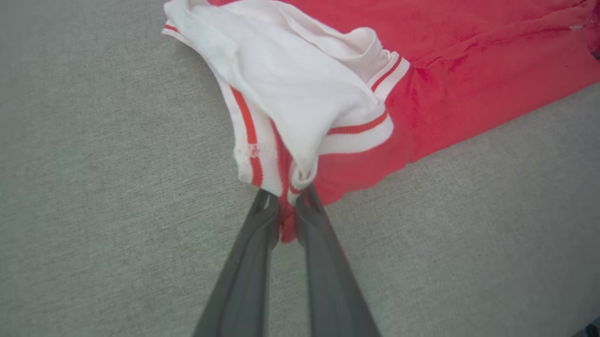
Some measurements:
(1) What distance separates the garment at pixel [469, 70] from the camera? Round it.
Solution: approx. 7 inches
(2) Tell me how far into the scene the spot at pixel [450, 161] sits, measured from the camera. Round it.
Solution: approx. 6 inches
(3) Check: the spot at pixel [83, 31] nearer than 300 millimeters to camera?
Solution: yes
